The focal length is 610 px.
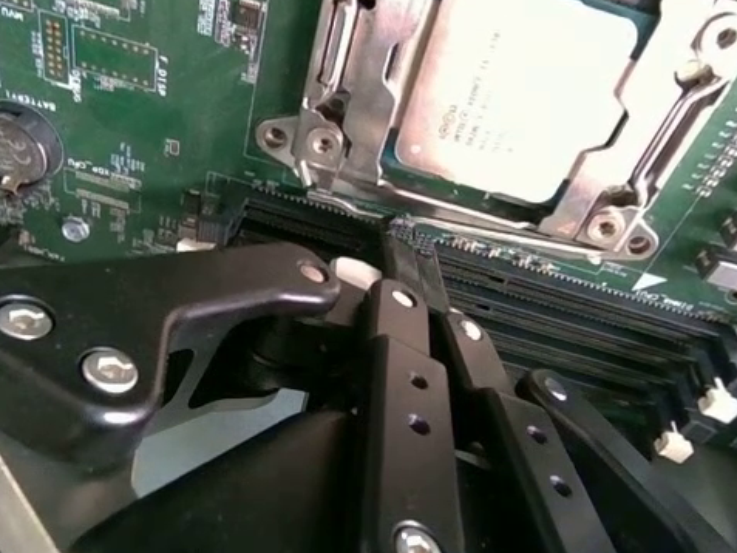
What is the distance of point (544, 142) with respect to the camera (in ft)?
0.439

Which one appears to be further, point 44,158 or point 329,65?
point 44,158

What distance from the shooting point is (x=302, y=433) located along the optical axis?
8.5 cm

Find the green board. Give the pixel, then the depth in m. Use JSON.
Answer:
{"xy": [152, 57], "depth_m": 0.141}

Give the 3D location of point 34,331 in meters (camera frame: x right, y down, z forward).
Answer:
(-0.040, 0.007, 0.072)

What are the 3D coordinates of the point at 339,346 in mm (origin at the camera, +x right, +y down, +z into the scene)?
(-6, 14, 118)

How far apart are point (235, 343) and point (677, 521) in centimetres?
7.8

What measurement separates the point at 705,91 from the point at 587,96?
0.023 metres

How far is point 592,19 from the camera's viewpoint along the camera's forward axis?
117mm

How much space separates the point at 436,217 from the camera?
15.7 cm

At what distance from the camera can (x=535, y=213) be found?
0.490ft

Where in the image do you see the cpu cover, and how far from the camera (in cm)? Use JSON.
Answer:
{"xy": [368, 34], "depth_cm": 12.5}

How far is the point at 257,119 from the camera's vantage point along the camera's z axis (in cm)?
14.7

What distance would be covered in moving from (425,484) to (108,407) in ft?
0.127

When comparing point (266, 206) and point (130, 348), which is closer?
point (130, 348)

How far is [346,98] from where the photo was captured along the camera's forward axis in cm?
13.8

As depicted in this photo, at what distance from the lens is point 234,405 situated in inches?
4.71

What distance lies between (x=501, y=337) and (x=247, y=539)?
124 mm

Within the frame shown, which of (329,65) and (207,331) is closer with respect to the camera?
(207,331)
